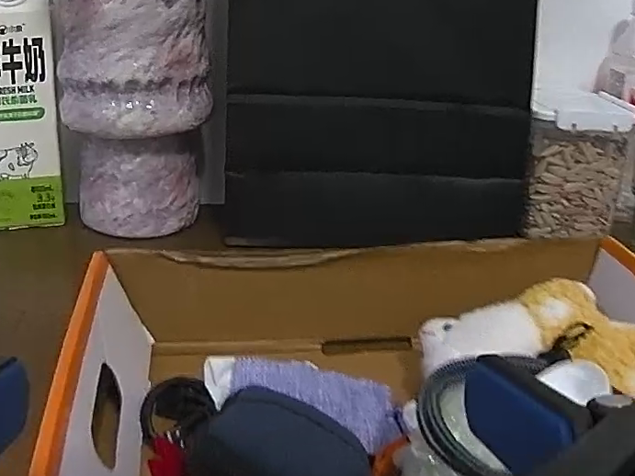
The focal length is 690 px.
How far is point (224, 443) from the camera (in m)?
0.197
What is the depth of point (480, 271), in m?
0.412
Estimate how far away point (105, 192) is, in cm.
58.5
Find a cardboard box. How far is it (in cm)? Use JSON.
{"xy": [150, 313], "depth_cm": 40.8}
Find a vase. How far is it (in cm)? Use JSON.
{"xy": [134, 31], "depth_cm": 52.1}
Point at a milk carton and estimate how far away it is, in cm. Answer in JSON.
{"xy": [12, 2], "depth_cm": 55.0}
